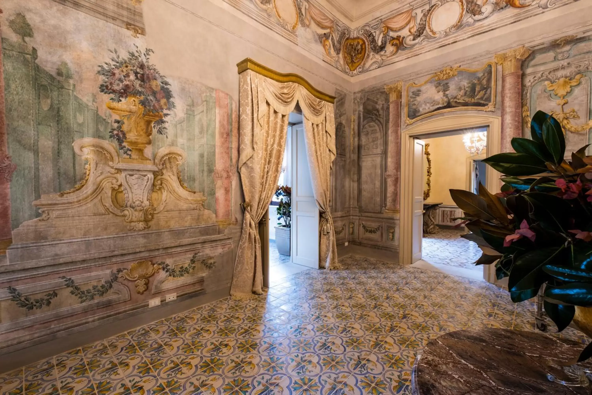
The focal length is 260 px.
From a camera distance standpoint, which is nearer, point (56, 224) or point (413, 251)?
point (56, 224)

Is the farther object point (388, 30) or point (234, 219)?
point (388, 30)

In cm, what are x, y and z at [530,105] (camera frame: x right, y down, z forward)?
(335, -131, 376)

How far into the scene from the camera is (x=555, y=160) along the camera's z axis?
2.69ft

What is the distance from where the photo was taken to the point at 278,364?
2207 millimetres

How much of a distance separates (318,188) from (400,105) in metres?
2.29

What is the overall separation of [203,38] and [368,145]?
11.7ft

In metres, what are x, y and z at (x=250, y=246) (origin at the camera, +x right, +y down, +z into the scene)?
(-0.61, 0.66, 3.56)

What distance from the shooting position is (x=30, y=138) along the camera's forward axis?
217cm

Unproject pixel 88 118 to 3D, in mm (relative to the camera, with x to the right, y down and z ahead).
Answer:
(-1903, -723, 2416)

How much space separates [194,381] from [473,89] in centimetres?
526

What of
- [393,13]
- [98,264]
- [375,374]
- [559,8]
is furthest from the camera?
[393,13]

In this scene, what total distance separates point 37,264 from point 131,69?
1.98 m

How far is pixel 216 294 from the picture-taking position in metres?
3.41

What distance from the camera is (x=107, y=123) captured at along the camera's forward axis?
252cm

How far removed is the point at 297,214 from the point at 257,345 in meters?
2.85

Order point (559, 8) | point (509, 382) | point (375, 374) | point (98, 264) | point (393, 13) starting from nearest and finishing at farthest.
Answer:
point (509, 382) < point (375, 374) < point (98, 264) < point (559, 8) < point (393, 13)

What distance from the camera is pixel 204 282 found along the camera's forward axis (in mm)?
3289

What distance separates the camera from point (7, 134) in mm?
2072

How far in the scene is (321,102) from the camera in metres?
4.61

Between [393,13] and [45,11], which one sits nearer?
[45,11]

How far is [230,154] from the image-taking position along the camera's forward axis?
3.48 m

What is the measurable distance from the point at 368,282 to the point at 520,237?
3.51m
